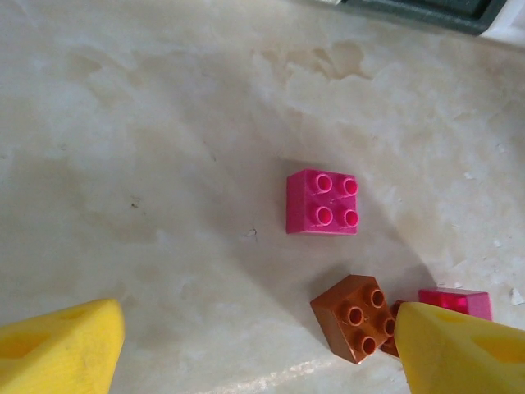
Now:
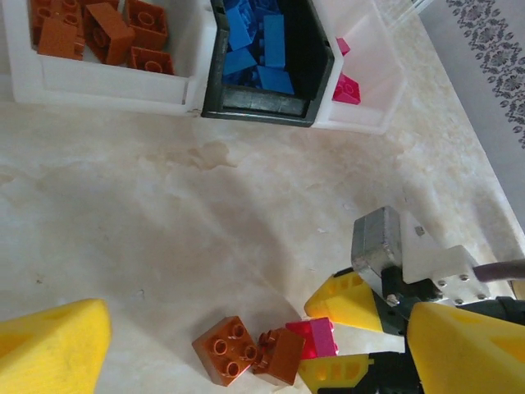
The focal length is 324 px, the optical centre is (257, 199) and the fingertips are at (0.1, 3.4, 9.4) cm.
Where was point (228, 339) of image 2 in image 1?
[365, 307]
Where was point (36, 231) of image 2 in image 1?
[129, 139]
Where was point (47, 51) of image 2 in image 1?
out of view
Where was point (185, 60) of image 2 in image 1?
out of view
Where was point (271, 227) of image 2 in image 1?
[410, 165]
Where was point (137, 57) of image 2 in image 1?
out of view
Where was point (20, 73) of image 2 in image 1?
out of view
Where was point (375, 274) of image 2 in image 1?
out of view
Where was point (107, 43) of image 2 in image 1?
out of view
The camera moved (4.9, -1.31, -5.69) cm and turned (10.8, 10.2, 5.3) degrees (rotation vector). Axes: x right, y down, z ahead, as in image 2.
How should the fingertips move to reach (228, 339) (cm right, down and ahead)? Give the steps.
Match in image 1: (365, 307)
Lens distortion: small
Without the rotation = (365, 307) rotated by (-10.8, -10.2, -5.3) degrees = (322, 365)
Disparity in x = 322 - 228 = 94 px
Pixels from centre = 322 - 257 = 65 px
Depth = (focal length · move right - pixels from centre · move ahead) / disparity = (324 · 4.9 - 65 · (-5.69)) / 94 = (1587.6 - (-369.85)) / 94 = 1957.45 / 94 = 20.8 cm
Right of the camera = (x - centre x) · depth / focal length = (228 - 257) · 20.8 / 324 = -1.9 cm
Down from the camera = (y - centre y) · depth / focal length = (339 - 199) · 20.8 / 324 = 9.0 cm
Offset = (right, down, depth) - fingertips = (-1.9, 9.0, 20.8) - (0.1, 3.4, 9.4) = (-2.0, 5.6, 11.4) cm
Would the fingertips close on that exact spot? no
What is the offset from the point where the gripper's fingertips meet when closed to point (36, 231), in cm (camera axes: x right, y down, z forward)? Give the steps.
Match in image 1: (129, 139)
Lens distortion: small, but there's too little parallax to triangulate reliably
Depth ≈ 19.4 cm
Right of the camera ≈ -13.4 cm
Down from the camera ≈ 1.9 cm
Offset = (right, down, depth) - fingertips = (-13.4, 1.9, 19.4) - (0.1, 3.4, 9.4) = (-13.5, -1.5, 10.0) cm
Would the fingertips close on that exact spot? no
